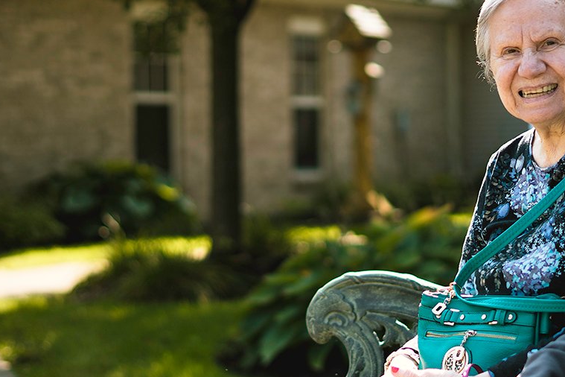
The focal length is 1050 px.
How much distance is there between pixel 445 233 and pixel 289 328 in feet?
4.10

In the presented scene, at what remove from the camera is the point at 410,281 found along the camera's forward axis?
9.70 ft

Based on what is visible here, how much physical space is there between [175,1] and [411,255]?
4049 mm

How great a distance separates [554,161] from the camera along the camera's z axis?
101 inches

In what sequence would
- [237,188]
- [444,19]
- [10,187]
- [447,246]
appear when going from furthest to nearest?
[444,19] → [10,187] → [237,188] → [447,246]

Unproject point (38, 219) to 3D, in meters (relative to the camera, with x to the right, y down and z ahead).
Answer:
(-2.98, 0.38, 13.07)

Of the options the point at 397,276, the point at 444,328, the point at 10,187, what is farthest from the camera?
the point at 10,187

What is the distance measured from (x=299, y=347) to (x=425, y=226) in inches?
48.7

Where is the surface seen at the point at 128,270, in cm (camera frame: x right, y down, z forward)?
(-138, 74, 956)

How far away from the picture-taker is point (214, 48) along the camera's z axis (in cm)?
1012

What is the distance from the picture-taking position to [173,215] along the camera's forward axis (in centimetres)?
1334

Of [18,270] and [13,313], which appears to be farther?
[18,270]

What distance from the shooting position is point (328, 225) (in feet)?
48.9

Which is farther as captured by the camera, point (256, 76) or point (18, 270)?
point (256, 76)

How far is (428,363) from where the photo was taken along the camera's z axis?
8.11 feet

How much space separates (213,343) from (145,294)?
78.4 inches

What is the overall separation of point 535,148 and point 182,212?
11286mm

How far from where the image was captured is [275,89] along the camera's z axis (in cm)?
1711

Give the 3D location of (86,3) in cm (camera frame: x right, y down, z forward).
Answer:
(-265, -252, 1450)

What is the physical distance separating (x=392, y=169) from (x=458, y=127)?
7.17 feet

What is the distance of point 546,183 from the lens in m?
2.54

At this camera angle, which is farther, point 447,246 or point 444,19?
point 444,19

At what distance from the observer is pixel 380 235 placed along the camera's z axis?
22.8 ft
